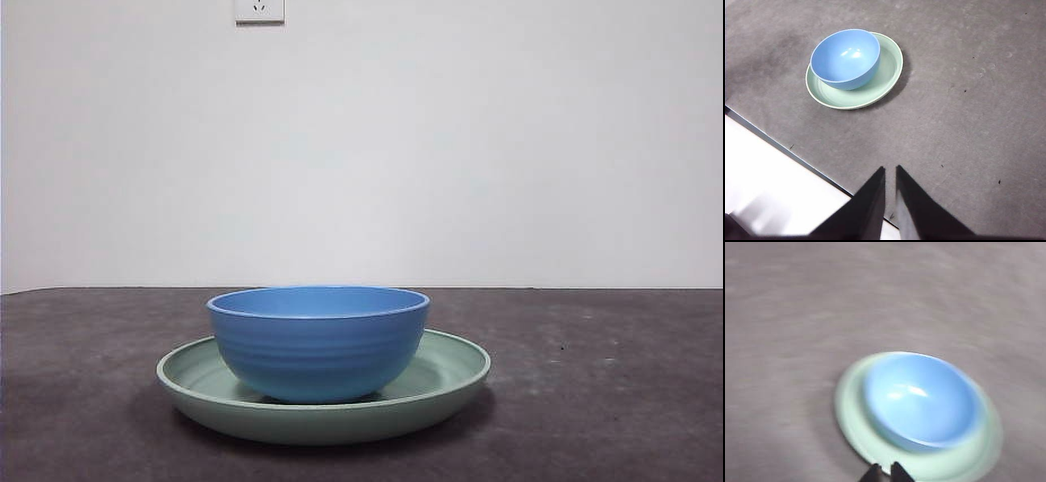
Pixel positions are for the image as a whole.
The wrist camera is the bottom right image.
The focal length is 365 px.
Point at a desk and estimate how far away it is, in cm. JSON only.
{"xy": [728, 352], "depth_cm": 47.9}
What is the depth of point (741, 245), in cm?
63.5
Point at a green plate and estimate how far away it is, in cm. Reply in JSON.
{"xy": [857, 426], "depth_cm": 44.4}
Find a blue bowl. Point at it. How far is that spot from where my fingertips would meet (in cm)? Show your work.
Where the fingertips would meet: pixel (889, 473), depth ~ 12.3 cm
Blue bowl: pixel (918, 401), depth ~ 48.2 cm
Ahead = object depth - fingertip depth = 48.2 - 12.3 = 35.9 cm
Right of the fingertips ~ 4.1 cm
Down from the fingertips ~ -0.9 cm
Total distance = sqrt(ahead**2 + right**2 + down**2) = sqrt(35.9**2 + 4.1**2 + (-0.9)**2) = 36.1 cm
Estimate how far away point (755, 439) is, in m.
0.407
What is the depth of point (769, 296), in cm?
56.7
